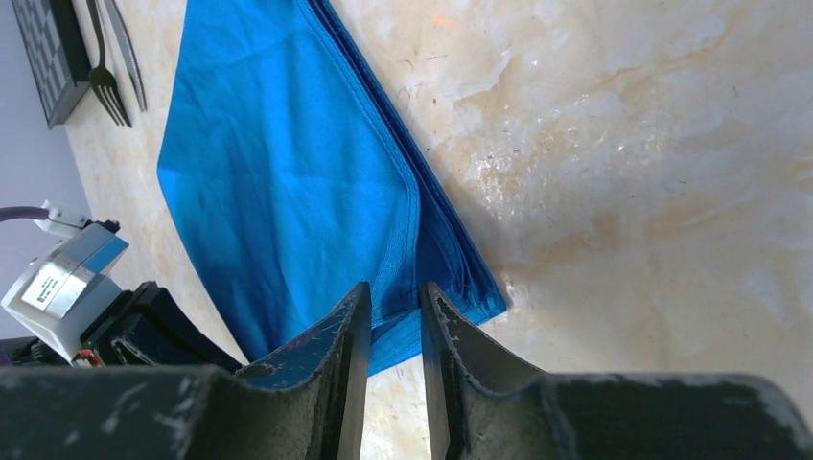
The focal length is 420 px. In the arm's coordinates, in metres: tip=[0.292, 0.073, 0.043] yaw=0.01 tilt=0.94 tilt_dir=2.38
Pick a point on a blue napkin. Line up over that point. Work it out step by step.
Blue napkin: pixel (312, 210)
Going straight down, the gripper lands at: (443, 270)
Offset right in the image: about -0.092 m
Offset up in the image: about 0.010 m
Image right, in the arm's axes = (cos(yaw), sin(yaw)) = (cos(0.01), sin(0.01)) = (1.000, 0.010)
Image up, in the arm's axes = (-sin(yaw), cos(yaw)) = (-0.010, 1.000)
Move = offset right * image right + offset up * image up = -0.092 * (1.000, 0.010) + 0.010 * (-0.010, 1.000) = (-0.092, 0.009) m
Target = tip + move = (0.292, 0.073) + (-0.092, 0.009) = (0.200, 0.082) m
Distance to move = sqrt((-0.092)^2 + 0.009^2) = 0.092 m
Lined up already (within 0.02 m)? 0.092 >= 0.02, so no
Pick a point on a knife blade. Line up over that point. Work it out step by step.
Knife blade: pixel (123, 37)
Going straight down, the gripper lands at: (443, 270)
Offset right in the image: about -0.371 m
Offset up in the image: about 0.129 m
Image right, in the arm's axes = (cos(yaw), sin(yaw)) = (cos(0.01), sin(0.01)) = (1.000, 0.010)
Image up, in the arm's axes = (-sin(yaw), cos(yaw)) = (-0.010, 1.000)
Move = offset right * image right + offset up * image up = -0.371 * (1.000, 0.010) + 0.129 * (-0.010, 1.000) = (-0.372, 0.125) m
Target = tip + move = (0.292, 0.073) + (-0.372, 0.125) = (-0.080, 0.198) m
Distance to move = sqrt((-0.372)^2 + 0.125^2) = 0.392 m
Lined up already (within 0.02 m)? 0.392 >= 0.02, so no
